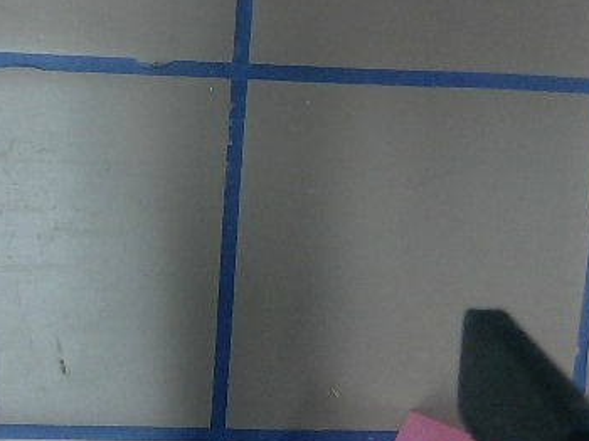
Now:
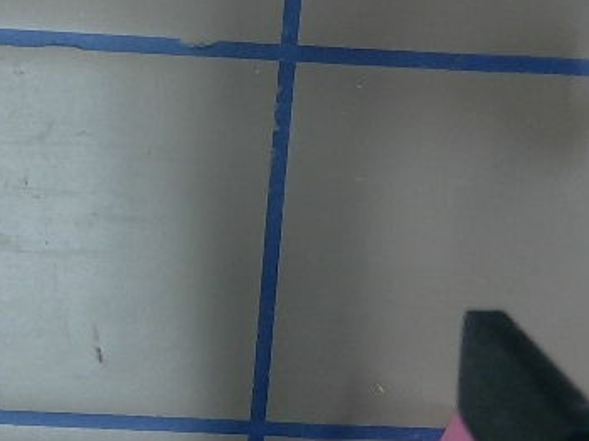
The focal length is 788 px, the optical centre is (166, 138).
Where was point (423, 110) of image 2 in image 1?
[368, 124]
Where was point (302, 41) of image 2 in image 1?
[253, 60]
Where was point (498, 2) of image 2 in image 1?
[436, 21]
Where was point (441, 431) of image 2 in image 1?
[395, 433]
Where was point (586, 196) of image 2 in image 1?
[524, 203]
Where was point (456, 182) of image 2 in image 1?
[402, 192]
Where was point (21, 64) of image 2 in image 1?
out of view
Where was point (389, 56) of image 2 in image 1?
[335, 73]
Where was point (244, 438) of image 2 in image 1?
out of view
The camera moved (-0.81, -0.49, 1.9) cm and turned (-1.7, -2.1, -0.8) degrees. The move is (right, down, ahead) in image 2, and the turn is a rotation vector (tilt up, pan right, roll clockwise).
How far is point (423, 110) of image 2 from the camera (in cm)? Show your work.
Match in image 1: (368, 124)
Lens distortion: small
Corrected for the turn = (368, 124) rotated by (1.7, 2.1, 0.8) degrees = (400, 103)
Parallax in x = 400 − 423 = -23 px
Pixels from centre = 400 − 166 = 234 px
Depth = (focal length × move right − pixels from centre × move ahead) ÷ parallax = (788 × (-0.81) − 234 × 1.9) ÷ (-23) = (-638.28 − 444.6) ÷ (-23) = -1082.88 ÷ (-23) = 47.1 cm
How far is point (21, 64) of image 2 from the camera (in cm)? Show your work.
Match in image 1: out of view, so can't triangulate
Depth ≈ 45.6 cm
